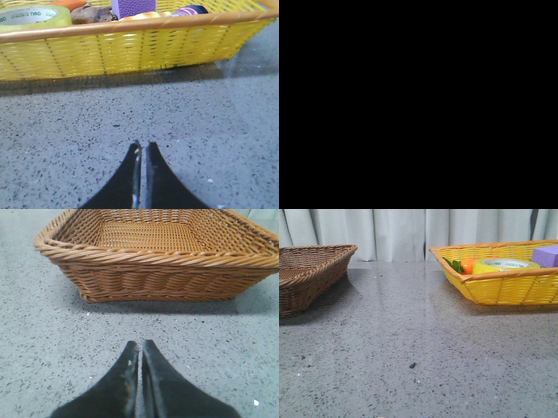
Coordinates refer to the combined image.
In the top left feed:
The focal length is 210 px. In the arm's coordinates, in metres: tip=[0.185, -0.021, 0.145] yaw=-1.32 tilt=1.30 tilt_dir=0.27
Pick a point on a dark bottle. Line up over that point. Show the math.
Dark bottle: pixel (189, 10)
Where the gripper would land: (146, 197)
Gap right in the image: about 0.065 m
Gap up in the image: about 0.200 m
Image right, in the arm's axes = (cos(yaw), sin(yaw)) = (cos(-1.32), sin(-1.32)) = (0.248, -0.969)
Image up, in the arm's axes = (-sin(yaw), cos(yaw)) = (0.969, 0.248)
Move = gap right * image right + gap up * image up = 0.065 * (0.248, -0.969) + 0.200 * (0.969, 0.248) = (0.210, -0.013) m
New position = tip + move = (0.185, -0.021) + (0.210, -0.013) = (0.395, -0.034) m
Length of the move = sqrt(0.210^2 + (-0.013)^2) = 0.210 m
Lined up already (within 0.02 m)? 0.210 >= 0.02, so no
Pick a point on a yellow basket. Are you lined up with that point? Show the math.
Yellow basket: pixel (131, 48)
Where the gripper would land: (146, 197)
Gap right in the image: about -0.006 m
Gap up in the image: about 0.124 m
Image right, in the arm's axes = (cos(yaw), sin(yaw)) = (cos(-1.32), sin(-1.32)) = (0.248, -0.969)
Image up, in the arm's axes = (-sin(yaw), cos(yaw)) = (0.969, 0.248)
Move = gap right * image right + gap up * image up = -0.006 * (0.248, -0.969) + 0.124 * (0.969, 0.248) = (0.119, 0.037) m
New position = tip + move = (0.185, -0.021) + (0.119, 0.037) = (0.304, 0.016) m
Length of the move = sqrt(0.119^2 + 0.037^2) = 0.125 m
Lined up (within 0.02 m)? 0.125 >= 0.02, so no
